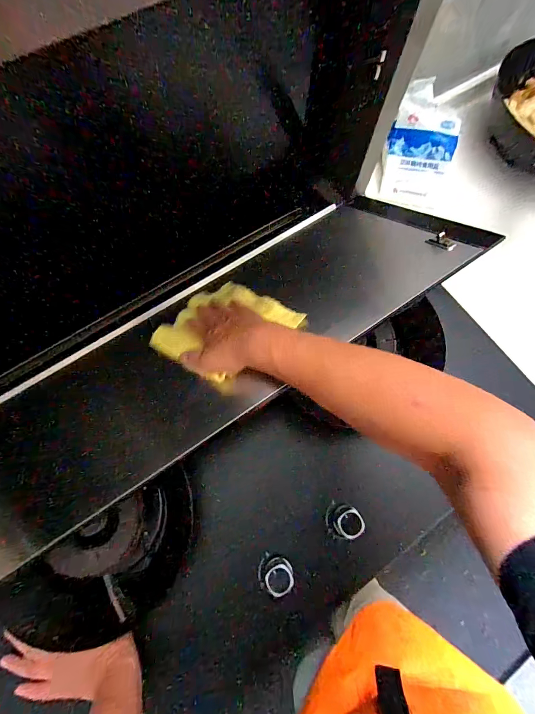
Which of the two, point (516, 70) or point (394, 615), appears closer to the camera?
point (394, 615)

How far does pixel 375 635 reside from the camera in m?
0.55

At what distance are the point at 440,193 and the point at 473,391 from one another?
55.4 centimetres

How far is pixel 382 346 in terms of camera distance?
500 mm

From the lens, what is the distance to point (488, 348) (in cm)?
57.2

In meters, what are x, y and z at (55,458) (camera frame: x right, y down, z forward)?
(-0.323, 0.155, 0.487)

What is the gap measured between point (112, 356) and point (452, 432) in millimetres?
492

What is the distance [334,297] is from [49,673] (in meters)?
0.63

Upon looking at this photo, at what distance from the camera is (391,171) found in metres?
0.64

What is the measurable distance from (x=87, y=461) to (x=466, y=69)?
984mm

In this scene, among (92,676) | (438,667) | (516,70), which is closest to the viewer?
(92,676)

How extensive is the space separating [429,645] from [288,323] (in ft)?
1.83

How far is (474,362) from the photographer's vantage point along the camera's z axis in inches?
22.89

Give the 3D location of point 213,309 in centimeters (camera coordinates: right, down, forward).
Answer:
(-8.0, -7.0, 47.6)

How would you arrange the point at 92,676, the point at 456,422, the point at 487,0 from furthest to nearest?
the point at 487,0 > the point at 92,676 > the point at 456,422

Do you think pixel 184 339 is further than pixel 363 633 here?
No

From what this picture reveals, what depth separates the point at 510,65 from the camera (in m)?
0.69

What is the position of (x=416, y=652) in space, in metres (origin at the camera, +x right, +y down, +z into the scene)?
(0.234, 0.463, 0.501)

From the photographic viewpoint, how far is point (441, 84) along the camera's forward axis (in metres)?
0.62

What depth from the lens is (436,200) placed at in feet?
2.10

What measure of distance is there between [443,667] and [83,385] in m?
0.69

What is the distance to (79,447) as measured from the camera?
0.50 metres
